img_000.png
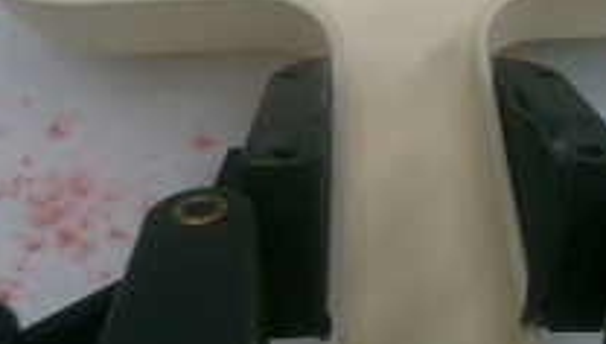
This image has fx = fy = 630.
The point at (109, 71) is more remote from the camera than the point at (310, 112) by seven centimetres.
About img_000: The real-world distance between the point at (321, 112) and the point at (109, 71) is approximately eight centimetres.
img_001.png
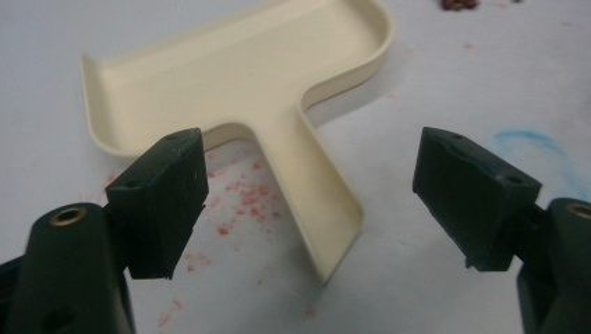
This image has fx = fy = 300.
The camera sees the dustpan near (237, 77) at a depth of nineteen centimetres.
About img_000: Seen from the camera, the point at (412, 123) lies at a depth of eleven centimetres.
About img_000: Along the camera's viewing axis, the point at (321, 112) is nine centimetres out.
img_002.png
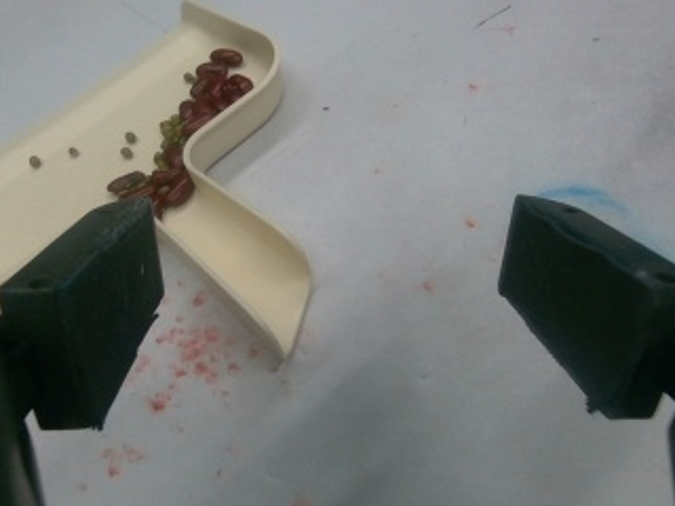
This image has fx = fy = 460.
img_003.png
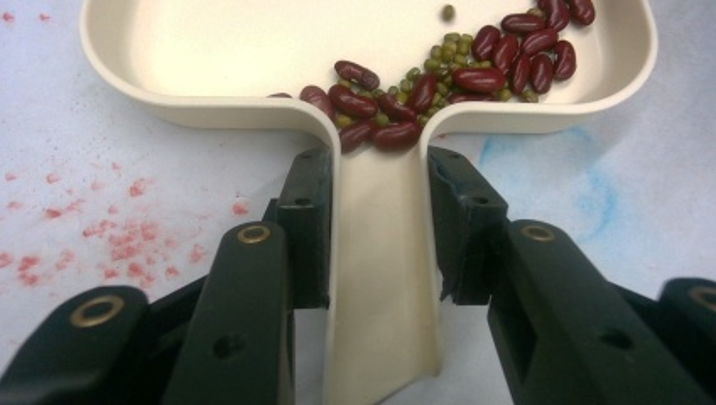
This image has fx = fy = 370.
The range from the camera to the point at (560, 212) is twelve centimetres.
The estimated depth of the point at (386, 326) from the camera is ten centimetres.
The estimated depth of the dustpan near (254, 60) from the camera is twelve centimetres.
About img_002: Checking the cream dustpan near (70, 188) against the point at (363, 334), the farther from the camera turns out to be the cream dustpan near (70, 188).
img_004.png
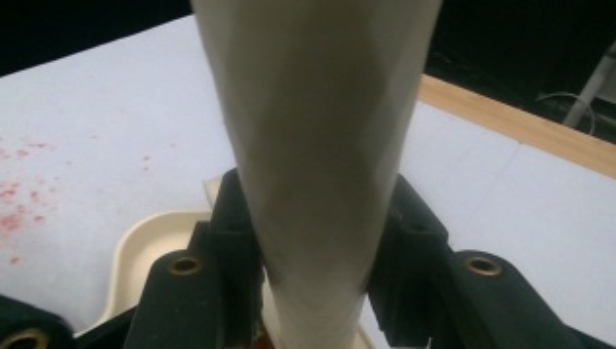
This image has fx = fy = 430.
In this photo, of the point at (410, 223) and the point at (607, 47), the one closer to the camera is the point at (410, 223).
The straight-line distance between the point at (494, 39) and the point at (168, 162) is one hundred seventy-one centimetres.
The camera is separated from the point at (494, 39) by one hundred seventy-one centimetres.
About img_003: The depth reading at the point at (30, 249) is eleven centimetres.
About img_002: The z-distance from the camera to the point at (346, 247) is sixteen centimetres.
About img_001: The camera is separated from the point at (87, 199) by sixteen centimetres.
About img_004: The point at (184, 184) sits twenty-nine centimetres from the camera.
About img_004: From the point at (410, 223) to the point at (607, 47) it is one hundred sixty-seven centimetres.
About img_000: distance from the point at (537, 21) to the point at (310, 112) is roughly five centimetres
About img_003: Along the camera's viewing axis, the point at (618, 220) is twelve centimetres out.
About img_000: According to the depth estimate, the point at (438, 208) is ten centimetres from the camera.
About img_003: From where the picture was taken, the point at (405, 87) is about eleven centimetres away.
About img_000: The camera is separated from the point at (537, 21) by eleven centimetres.
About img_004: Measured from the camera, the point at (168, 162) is thirty centimetres away.
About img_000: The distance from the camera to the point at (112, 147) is fourteen centimetres.
